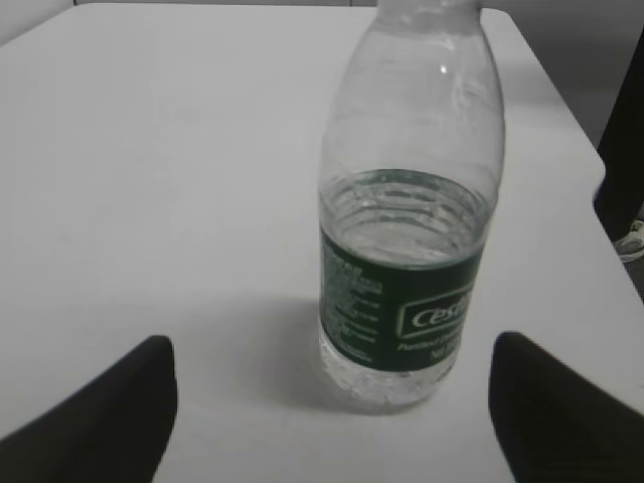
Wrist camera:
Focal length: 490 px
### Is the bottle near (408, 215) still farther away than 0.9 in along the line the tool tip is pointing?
Yep.

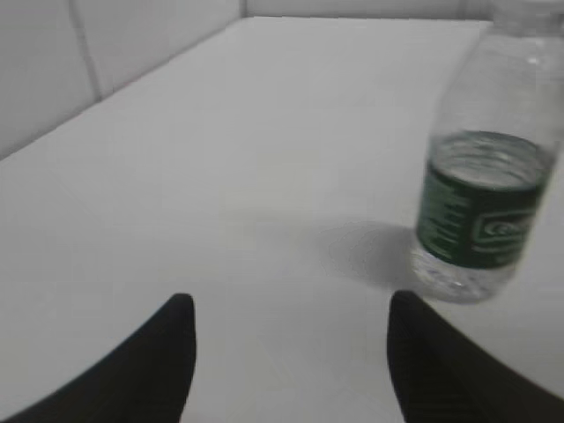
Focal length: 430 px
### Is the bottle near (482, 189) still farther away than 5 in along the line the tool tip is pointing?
Nope.

